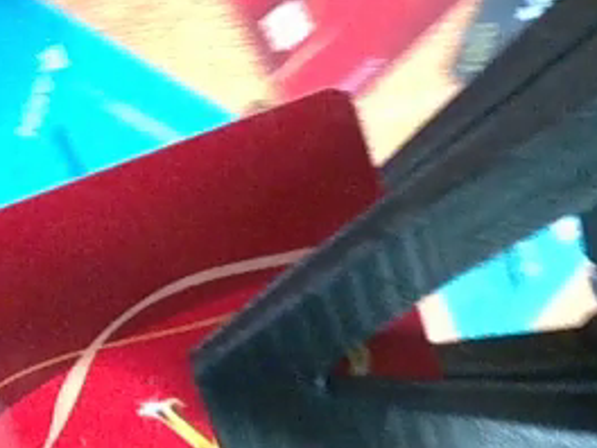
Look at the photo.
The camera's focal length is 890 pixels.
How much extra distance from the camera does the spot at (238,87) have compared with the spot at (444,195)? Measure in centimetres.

11.5cm

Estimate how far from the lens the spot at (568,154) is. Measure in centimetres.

8.7cm

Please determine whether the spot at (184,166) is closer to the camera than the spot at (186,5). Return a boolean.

True

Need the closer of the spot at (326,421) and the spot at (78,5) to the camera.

The spot at (326,421)

